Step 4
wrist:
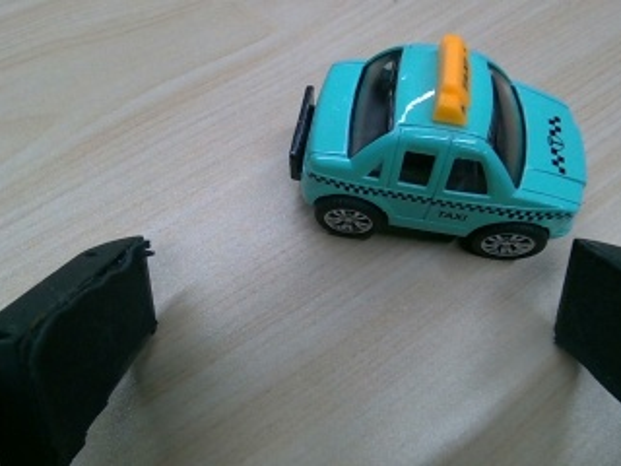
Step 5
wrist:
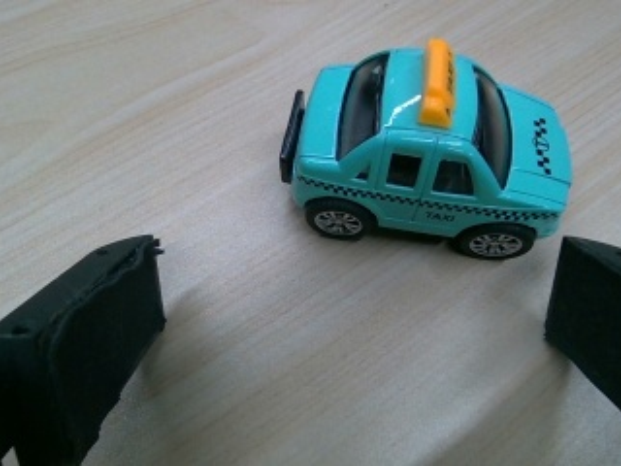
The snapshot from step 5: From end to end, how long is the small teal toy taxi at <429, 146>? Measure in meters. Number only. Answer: 0.067
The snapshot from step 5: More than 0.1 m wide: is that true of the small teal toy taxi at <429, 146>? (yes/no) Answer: No.
